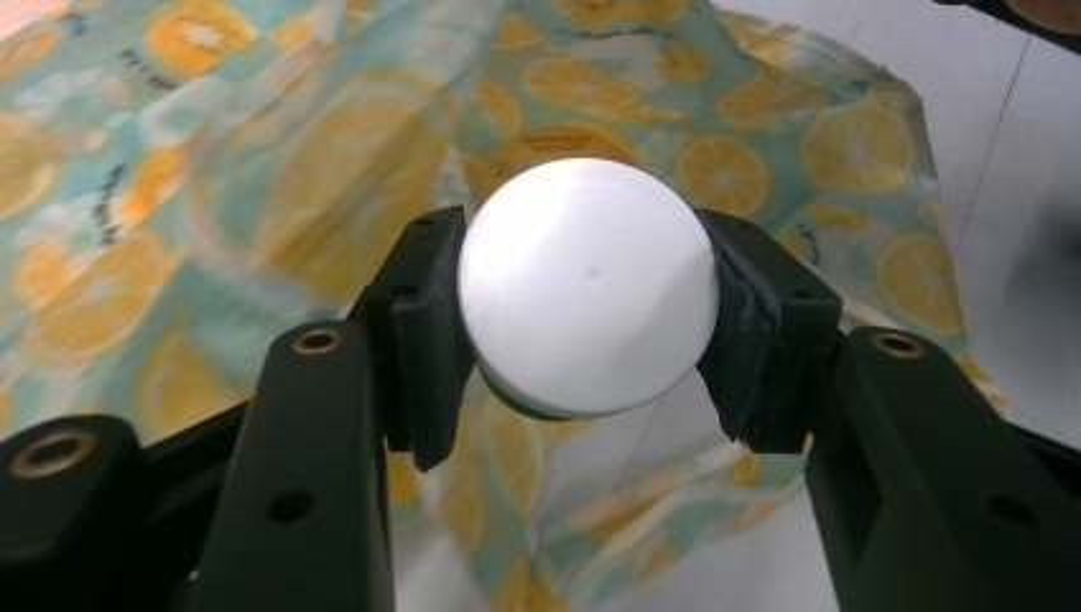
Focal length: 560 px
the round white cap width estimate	4.2 centimetres.
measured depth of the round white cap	8.7 centimetres.
